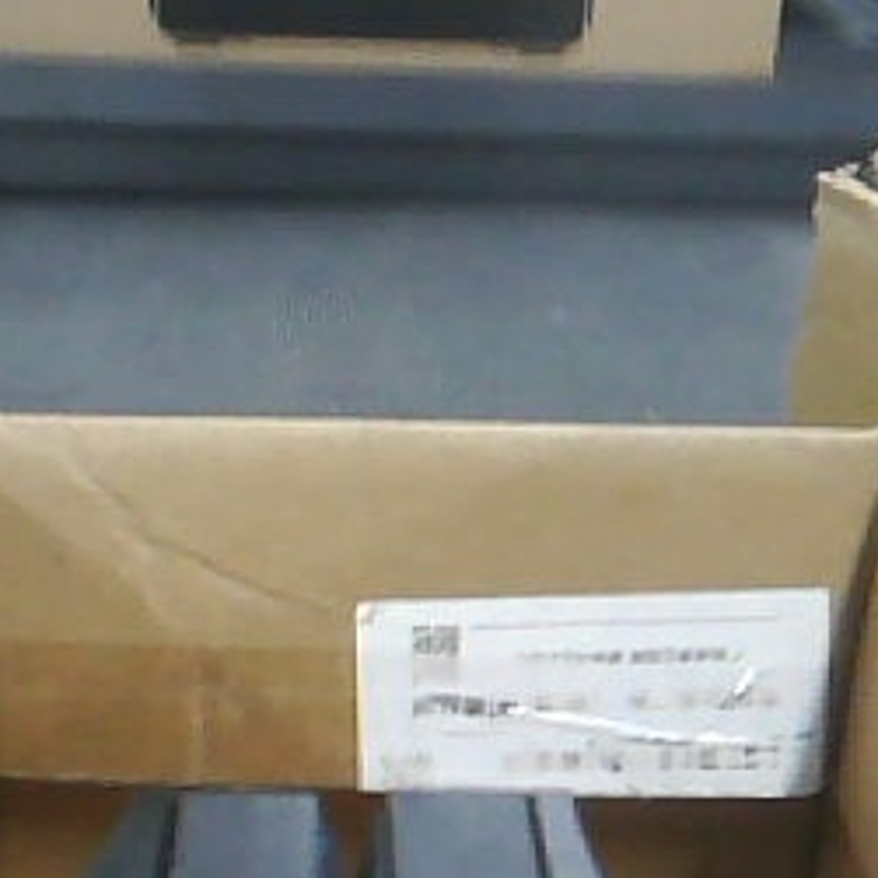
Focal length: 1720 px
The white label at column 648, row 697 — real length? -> 9.2 cm
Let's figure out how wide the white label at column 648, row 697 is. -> 4.0 cm
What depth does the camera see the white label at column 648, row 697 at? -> 33.7 cm
